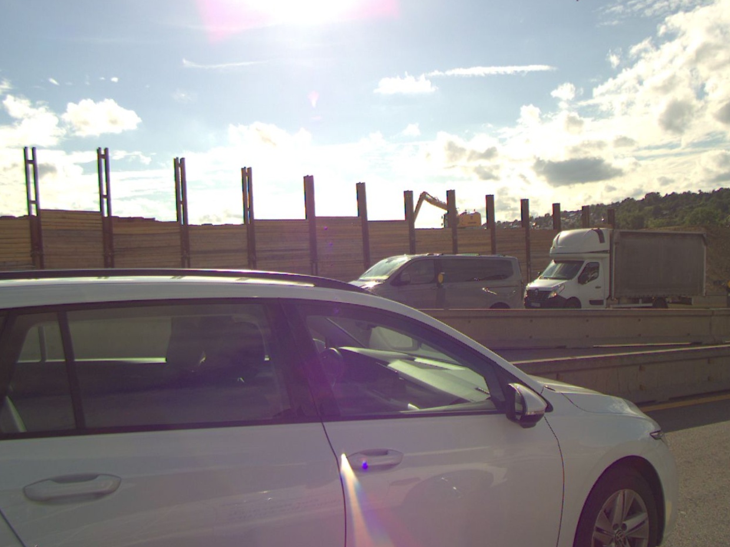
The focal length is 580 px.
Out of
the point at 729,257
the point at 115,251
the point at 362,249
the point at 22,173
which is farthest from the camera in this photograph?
the point at 729,257

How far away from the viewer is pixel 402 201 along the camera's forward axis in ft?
102

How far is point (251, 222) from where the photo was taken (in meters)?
25.7

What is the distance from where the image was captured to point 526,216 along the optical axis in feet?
120

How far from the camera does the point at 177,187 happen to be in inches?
939

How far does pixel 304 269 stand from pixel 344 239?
8.77 feet

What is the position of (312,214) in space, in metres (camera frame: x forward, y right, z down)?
(27.56, -2.53, -2.73)

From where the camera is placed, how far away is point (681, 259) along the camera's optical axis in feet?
77.4

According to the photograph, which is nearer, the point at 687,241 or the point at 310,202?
the point at 687,241

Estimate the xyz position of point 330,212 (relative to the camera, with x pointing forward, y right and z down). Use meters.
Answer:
(28.18, -1.72, -2.83)

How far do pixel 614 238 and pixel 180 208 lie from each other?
56.3ft

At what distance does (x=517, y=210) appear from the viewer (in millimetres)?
36549

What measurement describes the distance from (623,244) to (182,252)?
1727 centimetres

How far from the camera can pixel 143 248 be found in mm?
22919

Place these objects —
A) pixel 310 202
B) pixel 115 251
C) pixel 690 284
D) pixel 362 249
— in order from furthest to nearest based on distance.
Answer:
1. pixel 362 249
2. pixel 310 202
3. pixel 690 284
4. pixel 115 251

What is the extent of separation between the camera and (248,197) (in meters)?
25.5

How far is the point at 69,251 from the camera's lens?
2131cm

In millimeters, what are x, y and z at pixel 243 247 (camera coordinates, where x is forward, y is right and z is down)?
(25387, -5423, -1090)

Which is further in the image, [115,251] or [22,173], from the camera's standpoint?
[115,251]

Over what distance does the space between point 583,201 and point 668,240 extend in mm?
17828

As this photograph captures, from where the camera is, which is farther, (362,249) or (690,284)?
(362,249)

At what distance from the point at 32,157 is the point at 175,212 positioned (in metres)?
5.57

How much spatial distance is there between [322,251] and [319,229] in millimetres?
1039
